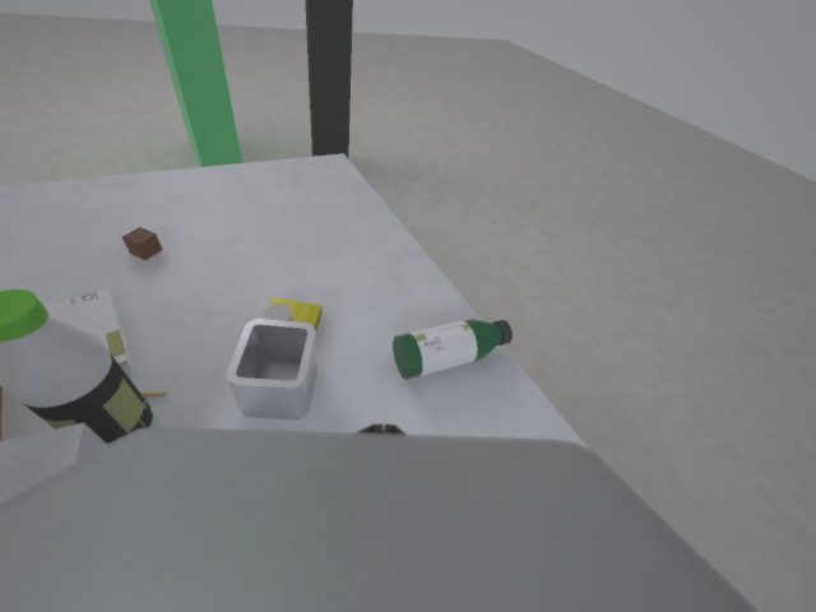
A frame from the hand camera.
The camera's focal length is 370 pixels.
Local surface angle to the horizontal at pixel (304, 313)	0°
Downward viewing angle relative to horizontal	46°
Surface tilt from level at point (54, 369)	67°
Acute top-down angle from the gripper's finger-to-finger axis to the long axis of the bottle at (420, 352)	24°
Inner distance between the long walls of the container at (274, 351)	5.3cm
